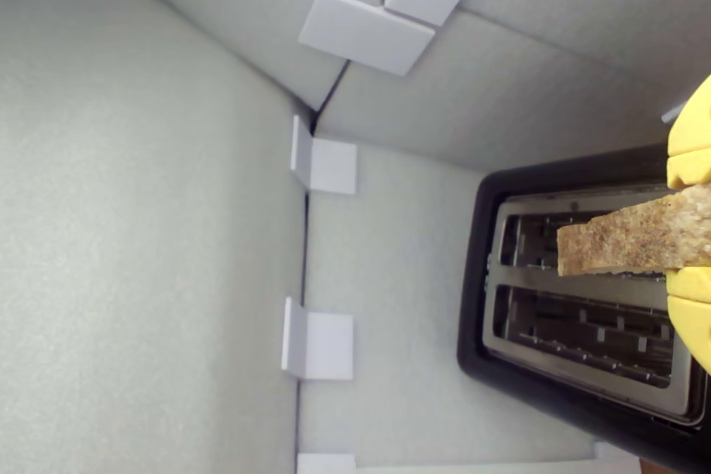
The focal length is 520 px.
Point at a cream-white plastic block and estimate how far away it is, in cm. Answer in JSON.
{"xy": [352, 30], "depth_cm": 56.2}
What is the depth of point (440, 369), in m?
0.64
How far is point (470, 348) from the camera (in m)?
0.58
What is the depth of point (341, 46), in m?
0.58
